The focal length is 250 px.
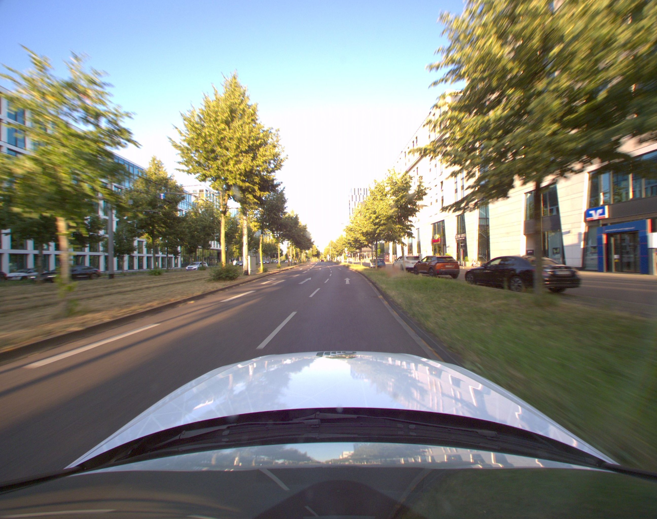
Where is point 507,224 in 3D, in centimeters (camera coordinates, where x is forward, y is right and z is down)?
(2474, 1751, -330)

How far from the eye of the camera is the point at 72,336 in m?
4.75

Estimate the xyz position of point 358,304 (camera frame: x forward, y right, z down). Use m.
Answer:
(8.50, 0.87, 1.58)

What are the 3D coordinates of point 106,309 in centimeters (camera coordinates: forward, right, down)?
(673, -620, 139)

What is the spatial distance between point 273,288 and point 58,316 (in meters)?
7.84

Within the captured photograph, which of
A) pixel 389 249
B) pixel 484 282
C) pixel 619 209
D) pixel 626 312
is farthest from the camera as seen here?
pixel 389 249

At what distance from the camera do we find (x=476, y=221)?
29.6m

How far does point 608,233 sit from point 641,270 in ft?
10.1

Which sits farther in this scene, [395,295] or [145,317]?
[395,295]

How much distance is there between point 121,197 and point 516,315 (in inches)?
409

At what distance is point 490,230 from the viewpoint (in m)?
27.0

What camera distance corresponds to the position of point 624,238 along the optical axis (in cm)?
1650

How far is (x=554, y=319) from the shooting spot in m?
5.04

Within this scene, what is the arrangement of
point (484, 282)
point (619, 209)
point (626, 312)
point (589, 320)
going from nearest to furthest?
point (589, 320) < point (626, 312) < point (484, 282) < point (619, 209)

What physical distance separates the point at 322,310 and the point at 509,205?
2545 centimetres

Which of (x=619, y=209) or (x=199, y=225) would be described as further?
(x=199, y=225)

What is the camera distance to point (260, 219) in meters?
24.8

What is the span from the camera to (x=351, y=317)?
21.5ft

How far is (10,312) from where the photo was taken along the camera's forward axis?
7325mm

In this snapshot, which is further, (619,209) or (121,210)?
(619,209)

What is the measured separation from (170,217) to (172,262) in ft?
161

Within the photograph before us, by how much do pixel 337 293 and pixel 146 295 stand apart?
7642 millimetres

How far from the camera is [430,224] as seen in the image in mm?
42347
